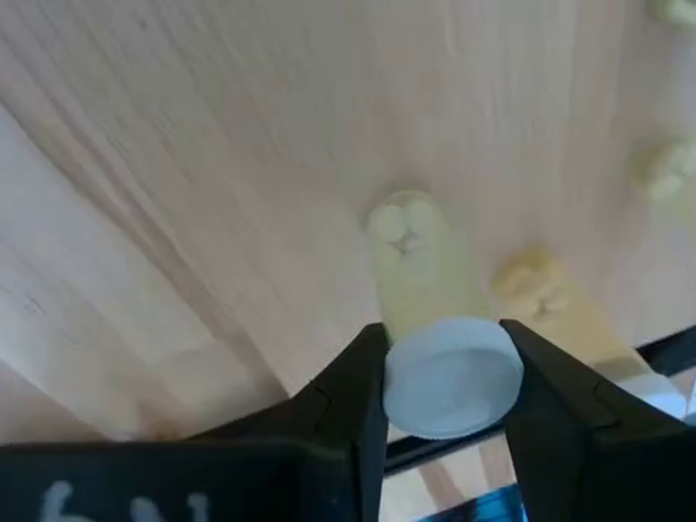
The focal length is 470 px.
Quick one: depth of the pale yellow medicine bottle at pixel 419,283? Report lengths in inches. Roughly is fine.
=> ~4 in
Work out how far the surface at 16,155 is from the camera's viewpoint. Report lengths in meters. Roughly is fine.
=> ~0.15 m
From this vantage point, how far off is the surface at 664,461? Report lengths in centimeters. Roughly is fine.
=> ~4 cm
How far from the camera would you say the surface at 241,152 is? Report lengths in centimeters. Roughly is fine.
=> ~11 cm
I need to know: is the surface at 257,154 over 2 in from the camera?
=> yep
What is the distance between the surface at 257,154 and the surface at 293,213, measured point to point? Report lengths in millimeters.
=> ~19 mm
